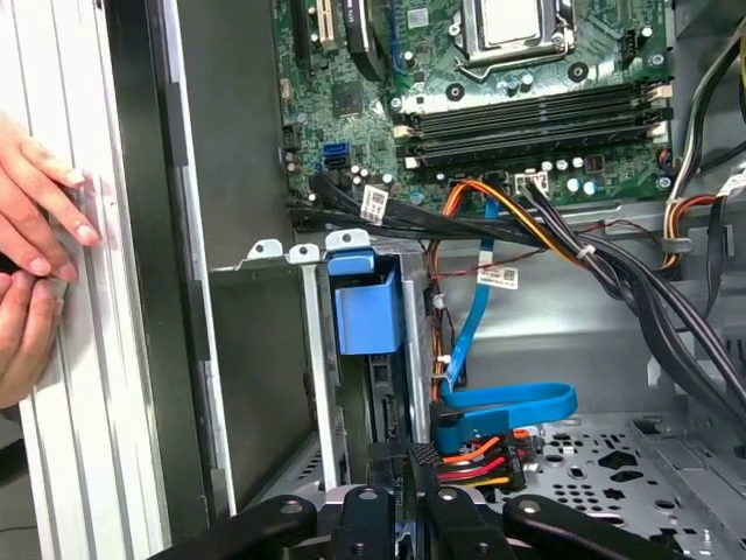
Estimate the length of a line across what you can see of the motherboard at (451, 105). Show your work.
Real span ≈ 24.6 cm
Endpoints: (282, 105), (669, 105)
Span in the image = 669 - 282 = 387 px
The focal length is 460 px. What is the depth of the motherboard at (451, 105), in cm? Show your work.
Distance = focal length × real span / span in the image = 460 × 24.6 / 387 = 29.2 cm
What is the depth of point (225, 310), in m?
0.230
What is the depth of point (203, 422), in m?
0.183
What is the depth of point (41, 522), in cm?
42.5
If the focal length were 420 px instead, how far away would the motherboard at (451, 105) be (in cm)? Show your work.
Distance = focal length × real span / span in the image = 420 × 24.6 / 387 = 26.7 cm
